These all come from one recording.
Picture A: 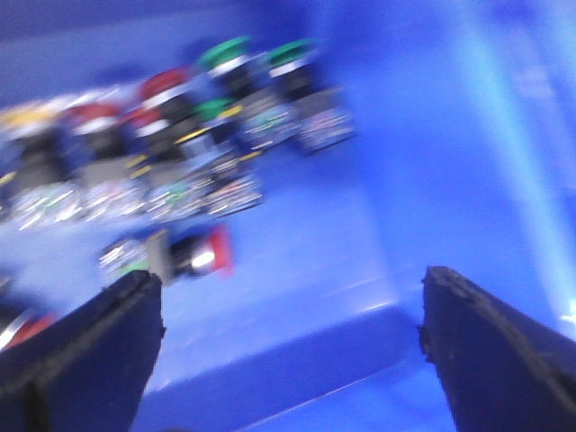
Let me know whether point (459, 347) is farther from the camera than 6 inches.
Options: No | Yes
No

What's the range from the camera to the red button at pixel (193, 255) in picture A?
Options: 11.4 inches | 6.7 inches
11.4 inches

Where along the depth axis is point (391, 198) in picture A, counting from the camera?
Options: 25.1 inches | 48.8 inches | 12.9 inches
12.9 inches

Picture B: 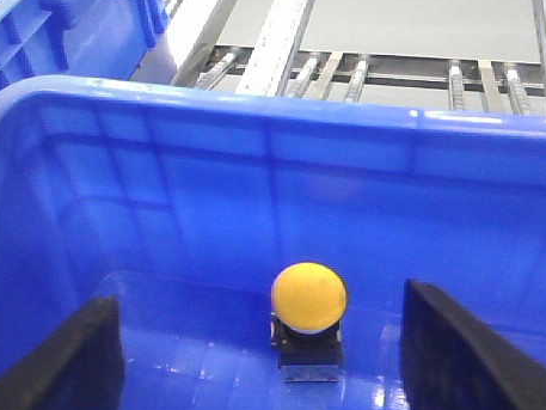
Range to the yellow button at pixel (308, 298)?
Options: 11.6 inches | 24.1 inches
11.6 inches

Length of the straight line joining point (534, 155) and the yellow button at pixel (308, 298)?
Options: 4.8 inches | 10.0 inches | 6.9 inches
4.8 inches

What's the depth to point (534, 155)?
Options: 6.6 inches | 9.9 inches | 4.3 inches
9.9 inches

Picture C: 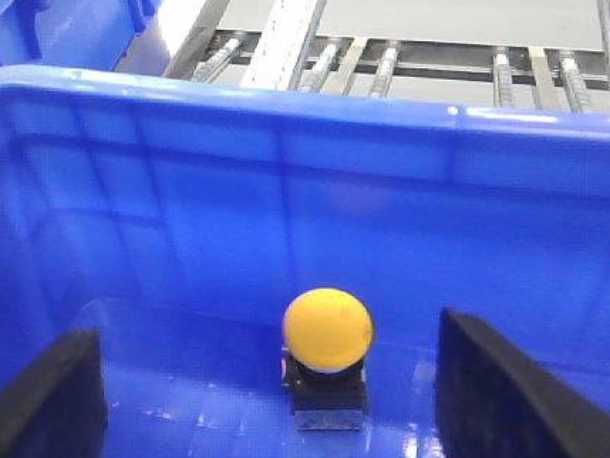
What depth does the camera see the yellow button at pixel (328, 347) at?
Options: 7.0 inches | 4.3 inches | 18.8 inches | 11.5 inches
11.5 inches

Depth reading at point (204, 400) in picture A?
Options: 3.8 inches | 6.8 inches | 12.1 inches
12.1 inches

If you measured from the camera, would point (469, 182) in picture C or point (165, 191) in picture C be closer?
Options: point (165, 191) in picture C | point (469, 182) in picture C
point (469, 182) in picture C

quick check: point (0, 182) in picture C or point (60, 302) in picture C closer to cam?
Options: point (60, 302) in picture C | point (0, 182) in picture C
point (0, 182) in picture C

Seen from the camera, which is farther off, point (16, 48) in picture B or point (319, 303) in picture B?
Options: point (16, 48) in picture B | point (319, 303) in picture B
point (16, 48) in picture B

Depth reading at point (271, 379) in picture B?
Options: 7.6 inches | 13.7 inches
13.7 inches

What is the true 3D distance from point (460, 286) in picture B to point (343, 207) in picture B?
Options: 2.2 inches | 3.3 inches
3.3 inches

